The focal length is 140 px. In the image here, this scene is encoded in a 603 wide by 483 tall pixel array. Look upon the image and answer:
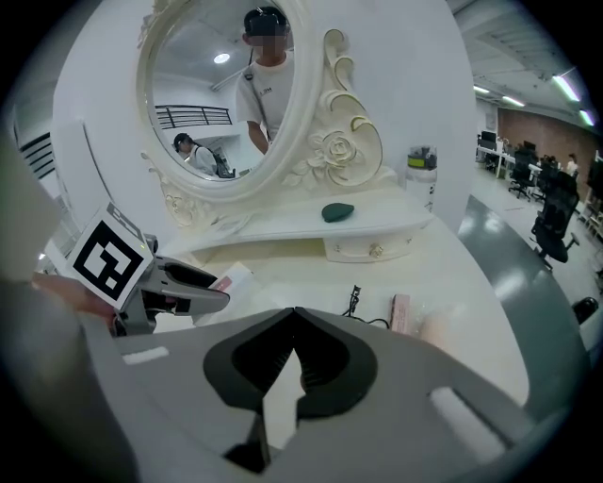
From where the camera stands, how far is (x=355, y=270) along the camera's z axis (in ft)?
0.812

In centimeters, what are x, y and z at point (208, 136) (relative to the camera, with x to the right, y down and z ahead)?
(-288.4, -329.0, 357.9)

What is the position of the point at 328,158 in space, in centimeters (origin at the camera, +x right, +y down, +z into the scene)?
(5.9, -15.4, 25.0)

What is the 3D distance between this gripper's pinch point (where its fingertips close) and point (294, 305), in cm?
13.5

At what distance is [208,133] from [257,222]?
17.931ft

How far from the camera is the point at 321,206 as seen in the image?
282mm

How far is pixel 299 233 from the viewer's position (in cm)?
23.4

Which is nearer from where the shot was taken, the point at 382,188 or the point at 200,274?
the point at 200,274

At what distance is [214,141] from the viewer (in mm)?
3994

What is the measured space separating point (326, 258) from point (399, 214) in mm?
156

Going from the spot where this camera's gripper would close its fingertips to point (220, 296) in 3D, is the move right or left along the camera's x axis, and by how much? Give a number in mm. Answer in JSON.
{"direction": "left", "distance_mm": 97}

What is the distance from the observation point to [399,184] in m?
0.259

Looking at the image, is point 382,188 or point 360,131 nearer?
point 360,131

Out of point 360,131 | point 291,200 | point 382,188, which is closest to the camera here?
point 360,131

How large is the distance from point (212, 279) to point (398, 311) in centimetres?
28.4

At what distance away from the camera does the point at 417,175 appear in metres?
0.219

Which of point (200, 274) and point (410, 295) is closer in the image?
point (410, 295)

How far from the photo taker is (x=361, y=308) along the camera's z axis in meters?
0.189

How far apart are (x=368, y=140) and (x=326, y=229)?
0.191 m

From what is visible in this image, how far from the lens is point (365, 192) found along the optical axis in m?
0.278

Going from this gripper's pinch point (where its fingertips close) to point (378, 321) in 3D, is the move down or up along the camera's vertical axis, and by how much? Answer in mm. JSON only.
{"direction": "down", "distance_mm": 63}

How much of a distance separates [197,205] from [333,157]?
412 mm

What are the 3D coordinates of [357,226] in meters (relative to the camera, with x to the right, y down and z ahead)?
(0.089, -0.016, 0.202)

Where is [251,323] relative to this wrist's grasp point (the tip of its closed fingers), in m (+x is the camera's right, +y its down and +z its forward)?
(-0.021, -0.002, -0.032)

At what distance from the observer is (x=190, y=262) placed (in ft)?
1.256

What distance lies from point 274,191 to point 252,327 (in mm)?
302

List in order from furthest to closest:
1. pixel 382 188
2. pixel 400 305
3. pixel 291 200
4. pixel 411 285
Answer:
pixel 291 200 → pixel 382 188 → pixel 411 285 → pixel 400 305
